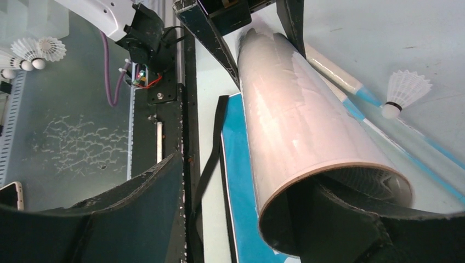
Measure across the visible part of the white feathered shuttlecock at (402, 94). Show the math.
Real span ≈ 5.4 cm
Opposite edges: (390, 78), (410, 104)
Apparent span = √((410 − 390)² + (104 − 78)²) = 33 px
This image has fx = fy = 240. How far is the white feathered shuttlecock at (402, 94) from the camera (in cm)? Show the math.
Distance = focal length × real span ÷ apparent span = 240 × 5.4 ÷ 33 = 39.3 cm
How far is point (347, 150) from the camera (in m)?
0.09
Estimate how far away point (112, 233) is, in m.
0.06
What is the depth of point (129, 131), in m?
0.53
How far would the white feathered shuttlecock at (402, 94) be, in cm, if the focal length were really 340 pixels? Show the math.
Distance = focal length × real span ÷ apparent span = 340 × 5.4 ÷ 33 = 55.6 cm
